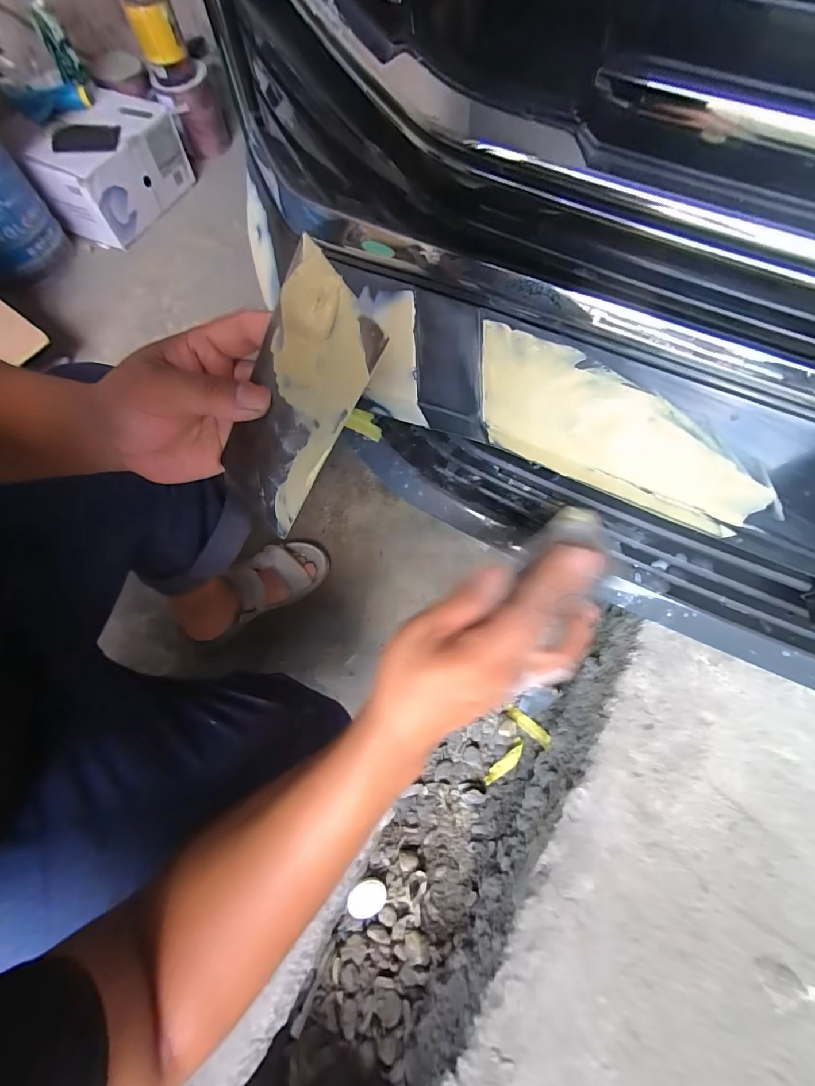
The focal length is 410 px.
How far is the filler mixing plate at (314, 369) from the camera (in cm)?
22.4
